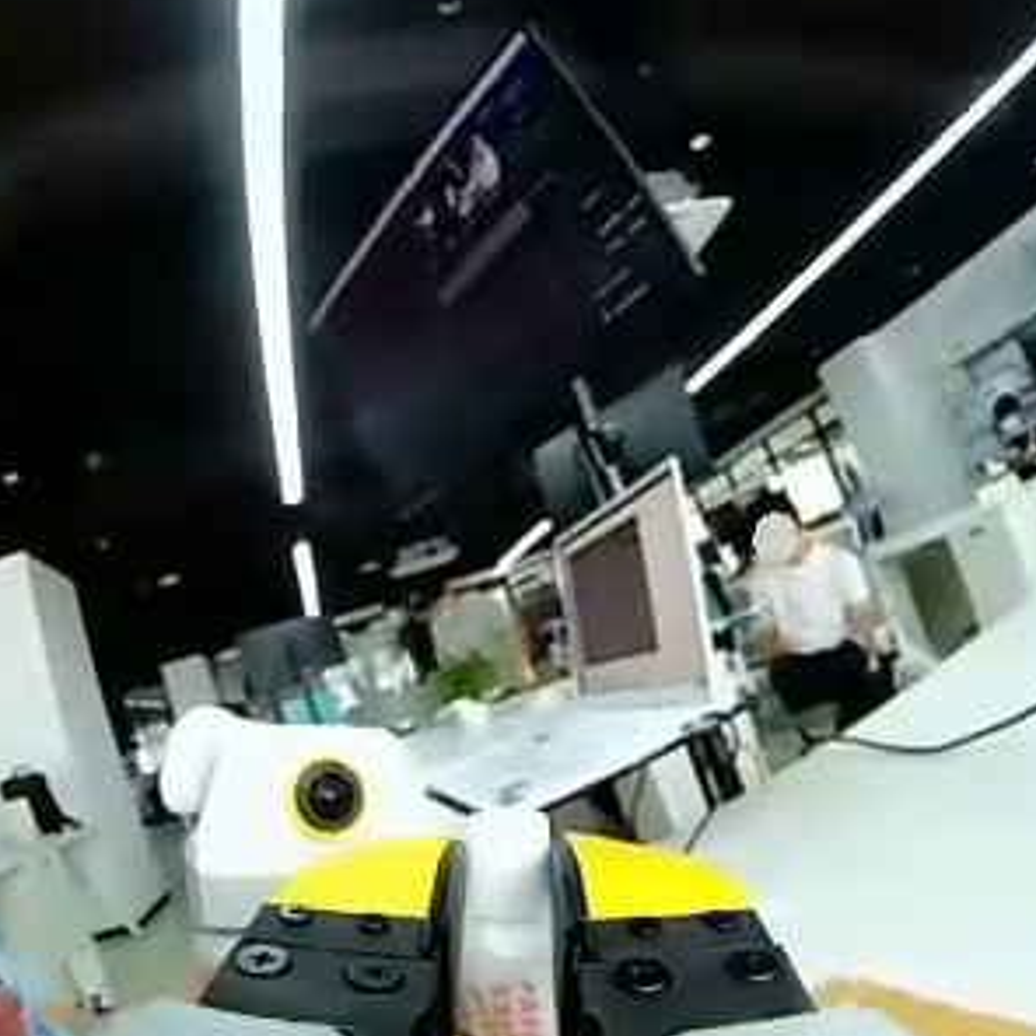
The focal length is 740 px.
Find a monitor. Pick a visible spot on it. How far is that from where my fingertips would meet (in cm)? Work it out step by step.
Where the fingertips would meet: pixel (569, 810), depth ≈ 12.8 cm
Monitor: pixel (628, 565), depth ≈ 80.7 cm
Forward = object depth - fingertip depth = 80.7 - 12.8 = 67.9 cm
Right of the fingertips ≈ 12.2 cm
Down from the fingertips ≈ 0.7 cm
Straight-line distance = sqrt(forward^2 + right^2 + down^2) = sqrt(67.9^2 + 12.2^2 + 0.7^2) = 69.0 cm
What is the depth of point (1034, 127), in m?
3.623
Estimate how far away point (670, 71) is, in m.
2.937
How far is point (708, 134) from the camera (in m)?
3.381
